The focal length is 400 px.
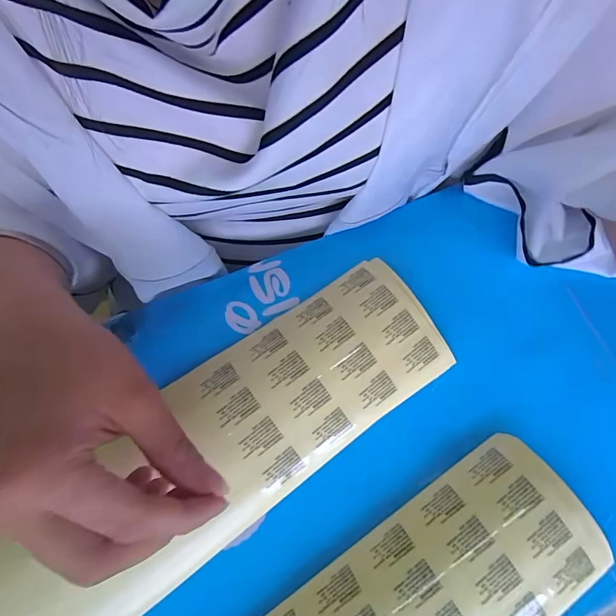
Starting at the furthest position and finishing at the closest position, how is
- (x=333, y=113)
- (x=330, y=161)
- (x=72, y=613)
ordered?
1. (x=72, y=613)
2. (x=330, y=161)
3. (x=333, y=113)

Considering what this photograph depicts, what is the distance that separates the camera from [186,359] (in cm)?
27.3

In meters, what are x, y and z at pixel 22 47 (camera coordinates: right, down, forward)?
(-0.110, -0.101, 0.171)

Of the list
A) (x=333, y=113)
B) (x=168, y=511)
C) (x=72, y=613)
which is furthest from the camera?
(x=72, y=613)

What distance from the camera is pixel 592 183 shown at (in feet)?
0.759

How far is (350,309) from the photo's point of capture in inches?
10.53

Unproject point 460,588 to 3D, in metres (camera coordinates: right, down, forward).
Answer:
(0.083, 0.152, 0.203)

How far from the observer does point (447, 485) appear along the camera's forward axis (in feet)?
0.772

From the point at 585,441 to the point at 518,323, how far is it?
0.320ft

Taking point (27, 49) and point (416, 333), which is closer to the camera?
point (27, 49)

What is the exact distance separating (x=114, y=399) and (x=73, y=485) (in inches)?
1.38

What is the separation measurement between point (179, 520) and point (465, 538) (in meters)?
0.154

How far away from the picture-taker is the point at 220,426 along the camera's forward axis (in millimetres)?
243

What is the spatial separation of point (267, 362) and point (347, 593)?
0.457ft

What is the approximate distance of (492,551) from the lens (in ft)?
0.681

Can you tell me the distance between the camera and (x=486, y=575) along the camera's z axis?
204 millimetres

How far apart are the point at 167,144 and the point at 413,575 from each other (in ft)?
0.847

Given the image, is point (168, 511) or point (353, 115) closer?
point (168, 511)

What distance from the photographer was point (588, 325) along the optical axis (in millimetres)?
270

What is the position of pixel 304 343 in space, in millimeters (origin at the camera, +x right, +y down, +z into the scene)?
(-1, 23, 261)

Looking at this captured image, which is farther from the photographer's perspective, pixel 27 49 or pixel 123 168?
pixel 123 168

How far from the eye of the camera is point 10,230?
9.65 inches

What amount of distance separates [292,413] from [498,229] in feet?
0.733
